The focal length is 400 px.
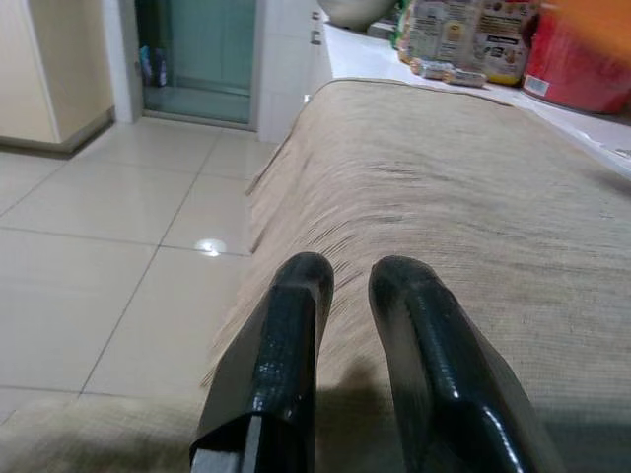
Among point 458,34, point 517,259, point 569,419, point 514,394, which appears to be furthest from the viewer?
point 458,34

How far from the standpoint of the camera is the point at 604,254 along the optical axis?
15.9 cm

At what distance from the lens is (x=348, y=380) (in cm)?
10.0

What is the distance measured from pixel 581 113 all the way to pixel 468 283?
1.300 ft

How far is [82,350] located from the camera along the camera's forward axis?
90.4cm

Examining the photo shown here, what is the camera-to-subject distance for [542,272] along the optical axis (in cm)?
14.1

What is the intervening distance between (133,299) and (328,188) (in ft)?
3.30

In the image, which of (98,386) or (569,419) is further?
(98,386)

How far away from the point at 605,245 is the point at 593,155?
157 millimetres

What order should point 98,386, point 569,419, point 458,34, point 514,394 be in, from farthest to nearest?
point 98,386
point 458,34
point 569,419
point 514,394

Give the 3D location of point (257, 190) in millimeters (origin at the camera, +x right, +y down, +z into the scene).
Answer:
(-63, -48, 409)

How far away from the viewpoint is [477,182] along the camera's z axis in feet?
0.66

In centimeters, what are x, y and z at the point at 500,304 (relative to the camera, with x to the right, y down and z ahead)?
(5.5, 2.0, 12.2)

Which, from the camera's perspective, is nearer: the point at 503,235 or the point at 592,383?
the point at 592,383

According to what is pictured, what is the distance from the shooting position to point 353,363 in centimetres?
10.3

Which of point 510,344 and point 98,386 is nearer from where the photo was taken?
point 510,344

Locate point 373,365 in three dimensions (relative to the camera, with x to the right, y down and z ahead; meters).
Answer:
(0.013, 0.032, 0.101)

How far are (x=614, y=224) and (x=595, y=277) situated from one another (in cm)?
6.0

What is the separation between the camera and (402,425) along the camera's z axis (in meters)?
0.08

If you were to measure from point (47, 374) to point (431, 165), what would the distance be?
3.129 ft

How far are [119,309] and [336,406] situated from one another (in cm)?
106.5

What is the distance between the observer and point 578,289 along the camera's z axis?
13.5cm

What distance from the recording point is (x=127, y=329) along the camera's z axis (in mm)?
977
